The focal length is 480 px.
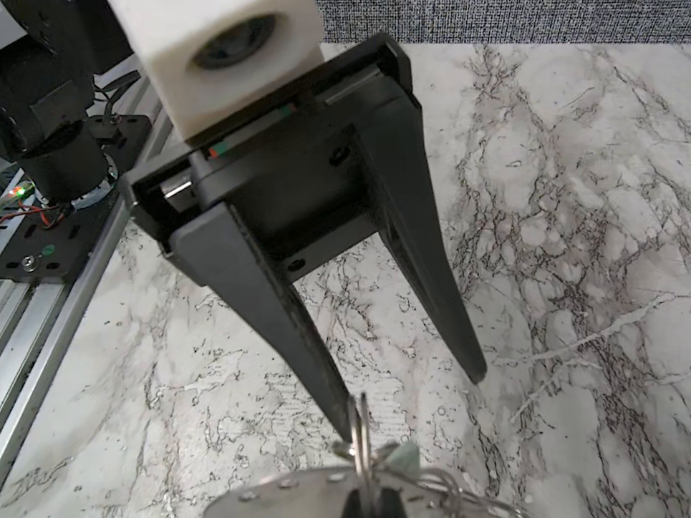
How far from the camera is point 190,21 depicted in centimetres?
8.4

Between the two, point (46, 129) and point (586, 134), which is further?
point (586, 134)

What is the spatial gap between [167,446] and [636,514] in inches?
11.65

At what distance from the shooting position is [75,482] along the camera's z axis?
32.3cm

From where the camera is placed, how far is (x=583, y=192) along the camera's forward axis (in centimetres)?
42.9

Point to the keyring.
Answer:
(364,463)

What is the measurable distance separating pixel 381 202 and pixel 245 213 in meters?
0.04

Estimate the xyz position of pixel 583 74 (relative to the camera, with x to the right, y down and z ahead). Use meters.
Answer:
(0.277, -0.200, 0.531)

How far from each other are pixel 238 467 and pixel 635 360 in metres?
0.28

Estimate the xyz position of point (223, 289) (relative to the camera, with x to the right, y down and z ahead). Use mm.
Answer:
(-34, 8, 139)

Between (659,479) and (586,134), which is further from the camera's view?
(586,134)

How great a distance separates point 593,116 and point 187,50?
506 mm

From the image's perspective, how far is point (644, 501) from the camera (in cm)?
28.4

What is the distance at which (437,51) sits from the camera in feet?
1.91

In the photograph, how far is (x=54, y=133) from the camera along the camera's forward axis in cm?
40.9

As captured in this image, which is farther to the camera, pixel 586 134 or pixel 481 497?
pixel 586 134

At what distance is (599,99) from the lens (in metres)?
0.51

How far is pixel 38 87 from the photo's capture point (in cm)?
36.7
